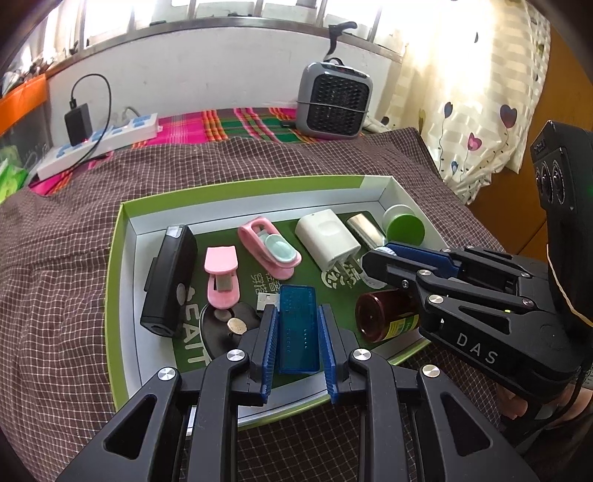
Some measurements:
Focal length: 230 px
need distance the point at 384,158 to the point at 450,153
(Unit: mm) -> roughly 278 mm
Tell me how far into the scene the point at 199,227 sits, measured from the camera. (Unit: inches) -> roughly 6.4 in
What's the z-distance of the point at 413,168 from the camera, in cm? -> roughly 30.7 cm
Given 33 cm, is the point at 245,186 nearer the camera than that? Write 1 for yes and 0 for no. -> 1
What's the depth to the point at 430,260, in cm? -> roughly 13.3 cm
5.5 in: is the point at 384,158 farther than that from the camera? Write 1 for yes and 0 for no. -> 1
